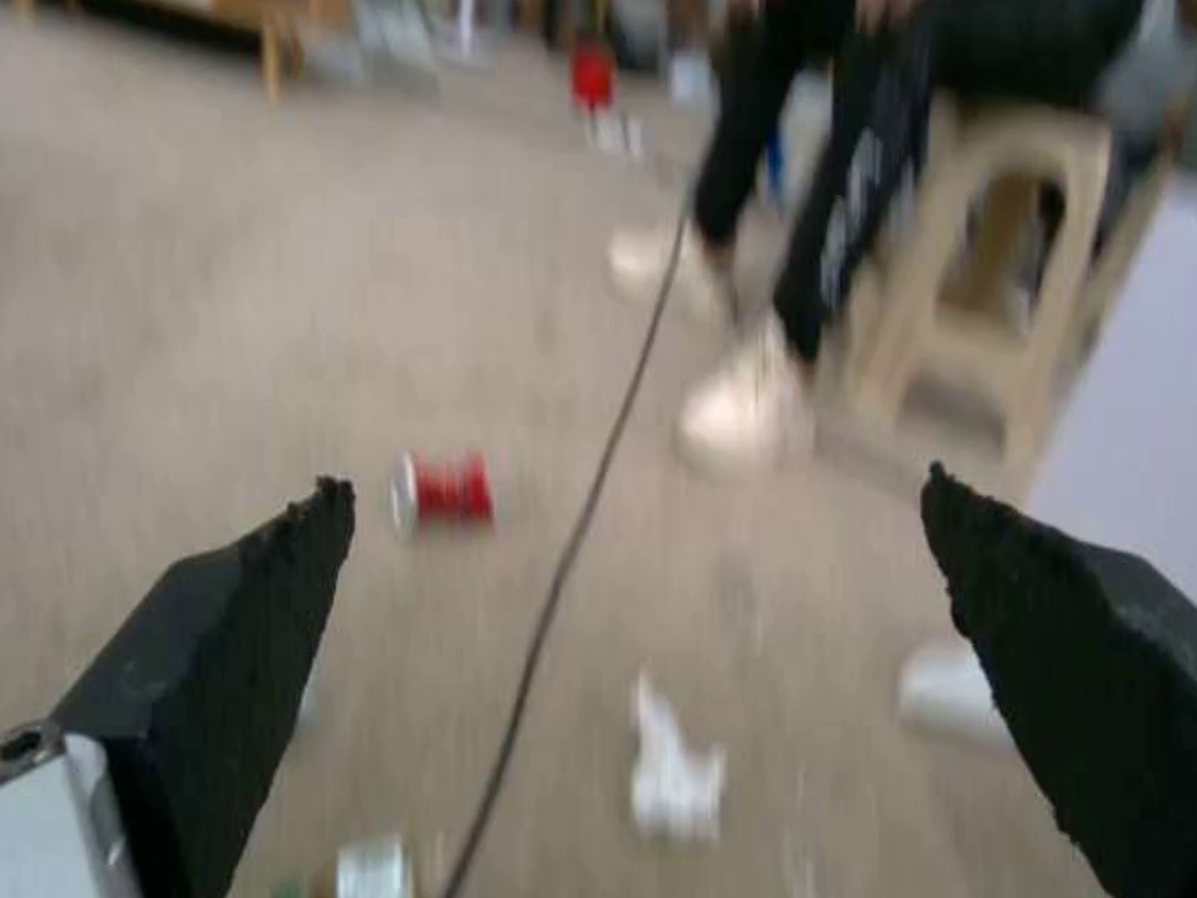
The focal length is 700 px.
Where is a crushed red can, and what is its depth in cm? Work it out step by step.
Pixel: (452, 490)
Edge pixels: (391, 495), (489, 483)
Span in the image = sqrt((489 - 391)**2 + (495 - 483)**2) = 99 px
True span ~ 10.8 cm
Depth = focal length * true span / span in the image = 700 * 10.8 / 99 = 76.4 cm
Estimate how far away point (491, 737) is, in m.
0.609
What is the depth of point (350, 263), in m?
1.263
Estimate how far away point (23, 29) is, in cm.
187.8
